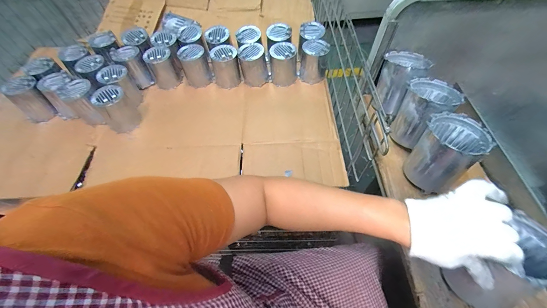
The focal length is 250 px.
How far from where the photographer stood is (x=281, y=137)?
29.35 inches

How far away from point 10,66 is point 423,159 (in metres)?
1.351

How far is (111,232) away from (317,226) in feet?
0.832

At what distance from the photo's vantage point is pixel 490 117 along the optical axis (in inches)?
19.75

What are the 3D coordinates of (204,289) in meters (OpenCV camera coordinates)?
(-0.070, 0.138, 0.253)

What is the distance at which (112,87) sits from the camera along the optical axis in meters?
0.725

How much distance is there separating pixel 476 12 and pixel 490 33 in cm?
7.2

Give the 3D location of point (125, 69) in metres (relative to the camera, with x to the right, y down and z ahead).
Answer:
(-0.462, -0.263, 0.771)

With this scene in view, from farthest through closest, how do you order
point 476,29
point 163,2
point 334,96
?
1. point 163,2
2. point 334,96
3. point 476,29

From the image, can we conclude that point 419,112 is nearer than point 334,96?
Yes

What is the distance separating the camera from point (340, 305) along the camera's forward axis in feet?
1.667

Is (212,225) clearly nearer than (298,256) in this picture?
Yes

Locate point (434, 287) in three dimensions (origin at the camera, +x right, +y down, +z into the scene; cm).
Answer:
(25.0, 20.7, 38.5)

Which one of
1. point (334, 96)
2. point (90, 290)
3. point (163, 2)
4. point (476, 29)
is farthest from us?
point (163, 2)

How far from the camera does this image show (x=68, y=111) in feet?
2.569

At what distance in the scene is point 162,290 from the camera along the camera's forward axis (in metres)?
0.200

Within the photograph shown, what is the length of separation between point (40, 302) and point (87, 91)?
0.744 m

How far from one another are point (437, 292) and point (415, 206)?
0.553 ft

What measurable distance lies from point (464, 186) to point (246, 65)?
0.676m

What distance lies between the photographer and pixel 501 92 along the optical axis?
543mm

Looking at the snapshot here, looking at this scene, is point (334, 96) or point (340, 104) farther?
point (334, 96)

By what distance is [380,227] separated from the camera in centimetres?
32.5

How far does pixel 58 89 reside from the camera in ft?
2.386
